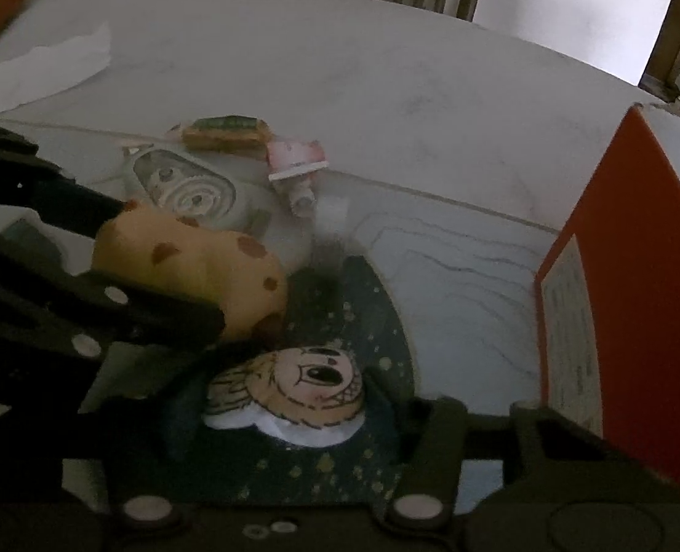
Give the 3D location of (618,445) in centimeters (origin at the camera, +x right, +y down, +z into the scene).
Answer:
(8.9, 5.2, 11.7)

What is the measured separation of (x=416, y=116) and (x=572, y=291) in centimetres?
17.2

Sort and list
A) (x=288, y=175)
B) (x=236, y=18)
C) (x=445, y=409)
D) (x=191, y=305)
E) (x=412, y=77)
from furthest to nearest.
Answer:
(x=236, y=18), (x=412, y=77), (x=288, y=175), (x=191, y=305), (x=445, y=409)

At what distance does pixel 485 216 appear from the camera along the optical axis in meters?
0.245

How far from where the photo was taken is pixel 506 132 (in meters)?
0.298

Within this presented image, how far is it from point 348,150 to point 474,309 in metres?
0.122

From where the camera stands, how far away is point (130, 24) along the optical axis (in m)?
0.364

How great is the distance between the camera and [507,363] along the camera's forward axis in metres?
0.193

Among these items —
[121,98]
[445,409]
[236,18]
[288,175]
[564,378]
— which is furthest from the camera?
[236,18]

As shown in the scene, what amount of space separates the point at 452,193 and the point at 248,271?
0.469 feet

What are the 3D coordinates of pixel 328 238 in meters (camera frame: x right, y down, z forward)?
(-0.005, -0.018, 0.220)

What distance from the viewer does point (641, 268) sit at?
0.126m

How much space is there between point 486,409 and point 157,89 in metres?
0.293

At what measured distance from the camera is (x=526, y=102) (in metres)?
0.329

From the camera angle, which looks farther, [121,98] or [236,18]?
[236,18]

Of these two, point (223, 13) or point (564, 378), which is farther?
point (223, 13)

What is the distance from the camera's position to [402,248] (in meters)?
0.226

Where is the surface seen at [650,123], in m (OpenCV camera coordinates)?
(0.120, -0.056, 0.137)

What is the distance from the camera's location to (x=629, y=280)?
0.132m

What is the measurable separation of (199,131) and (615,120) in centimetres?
34.7

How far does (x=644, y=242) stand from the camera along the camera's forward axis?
0.412 ft

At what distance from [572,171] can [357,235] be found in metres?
0.170

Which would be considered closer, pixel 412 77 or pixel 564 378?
pixel 564 378
